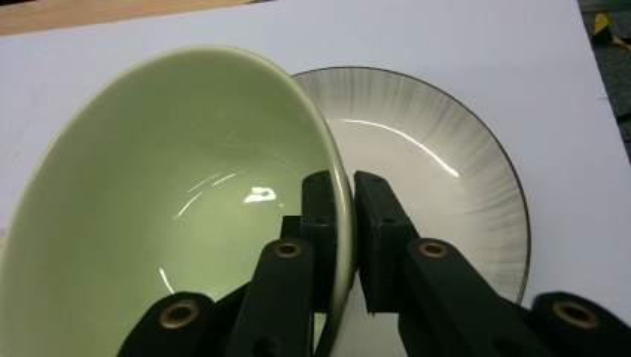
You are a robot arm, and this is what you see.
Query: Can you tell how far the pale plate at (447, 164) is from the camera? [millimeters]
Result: Approximately 168 millimeters.
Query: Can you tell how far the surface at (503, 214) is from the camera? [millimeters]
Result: Approximately 144 millimeters.
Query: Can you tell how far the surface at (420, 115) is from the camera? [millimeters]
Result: Approximately 175 millimeters.
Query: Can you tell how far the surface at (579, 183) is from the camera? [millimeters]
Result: Approximately 159 millimeters.
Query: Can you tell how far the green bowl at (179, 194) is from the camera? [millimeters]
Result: Approximately 169 millimeters.
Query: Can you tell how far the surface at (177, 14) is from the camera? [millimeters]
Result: Approximately 307 millimeters.
